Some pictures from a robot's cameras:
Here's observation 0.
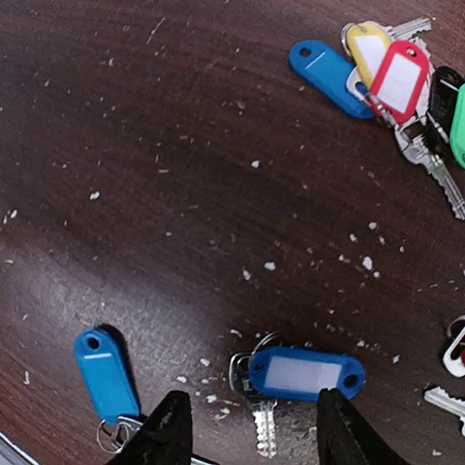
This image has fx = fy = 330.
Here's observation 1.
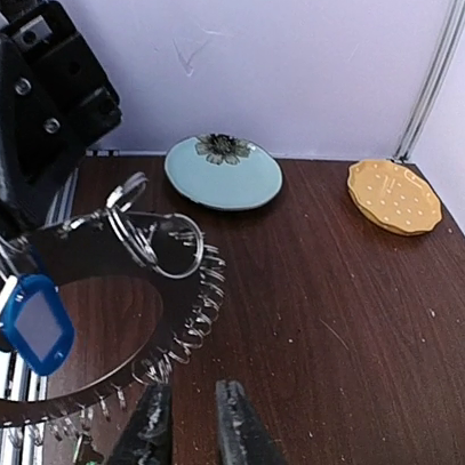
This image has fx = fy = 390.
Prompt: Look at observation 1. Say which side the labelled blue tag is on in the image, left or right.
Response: left

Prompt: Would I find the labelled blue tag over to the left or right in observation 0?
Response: right

